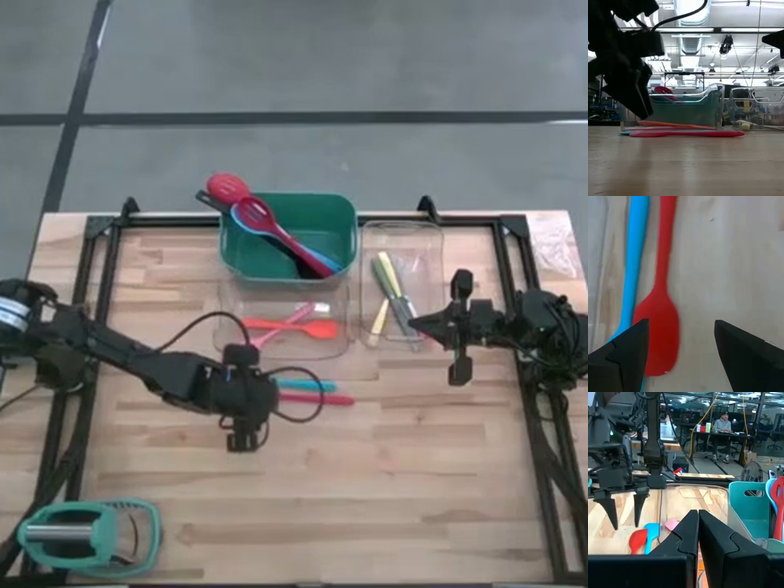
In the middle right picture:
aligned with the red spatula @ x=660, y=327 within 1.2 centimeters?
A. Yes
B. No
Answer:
B.
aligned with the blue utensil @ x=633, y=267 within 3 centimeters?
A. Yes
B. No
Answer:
B.
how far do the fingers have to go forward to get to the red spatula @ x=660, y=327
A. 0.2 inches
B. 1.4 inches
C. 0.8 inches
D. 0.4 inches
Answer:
B.
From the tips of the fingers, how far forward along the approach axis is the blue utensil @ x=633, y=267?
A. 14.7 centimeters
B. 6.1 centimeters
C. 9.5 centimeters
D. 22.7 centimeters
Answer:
B.
